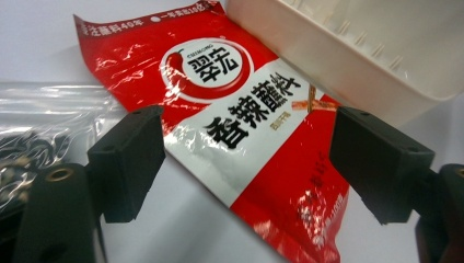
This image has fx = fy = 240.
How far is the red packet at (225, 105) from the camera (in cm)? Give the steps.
Physical size ≈ 21.3 cm
Edges: (133, 20), (343, 214)
Size in pixels = sqrt((343 - 133)^2 + (214 - 20)^2) = 286 px
Distance = focal length * physical size / size in pixels = 240 * 21.3 / 286 = 17.9 cm
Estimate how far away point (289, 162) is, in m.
0.152
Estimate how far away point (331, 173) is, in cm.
15.3
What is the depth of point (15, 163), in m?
0.111
